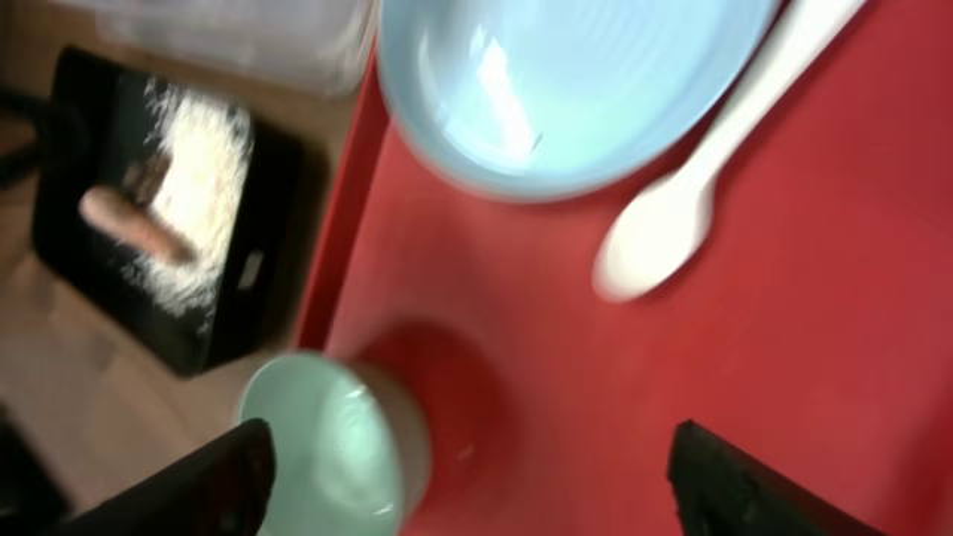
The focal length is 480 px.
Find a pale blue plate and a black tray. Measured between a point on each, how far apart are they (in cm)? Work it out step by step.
Pale blue plate: at (544, 90), depth: about 23.3 cm
Black tray: at (94, 87), depth: about 41.9 cm
Offset across the image: about 37.2 cm
Depth offset = 41.9 - 23.3 = 18.6 cm
Straight-line distance = sqrt(offset across the image^2 + depth offset^2) = sqrt(37.2^2 + 18.6^2) = 41.6 cm
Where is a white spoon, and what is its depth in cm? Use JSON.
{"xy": [660, 228], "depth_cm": 20.1}
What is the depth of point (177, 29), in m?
0.37
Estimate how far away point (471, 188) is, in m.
0.26
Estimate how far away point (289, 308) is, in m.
0.32
